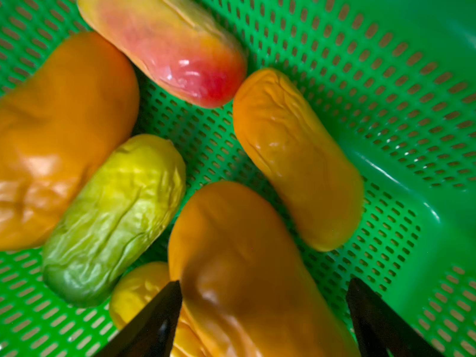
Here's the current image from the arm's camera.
Query: right or left: where does the green basket at pixel x=417, y=77 have to go to get to the mango at pixel x=169, y=36?
Result: left
Query: Does a 7.2 cm forward stroke of the gripper carry the fingertips past the green basket at pixel x=417, y=77?
Result: Yes.
Query: Down or up — which way should the gripper shift in the frame to retreat from the mango at pixel x=169, y=36?
Result: down
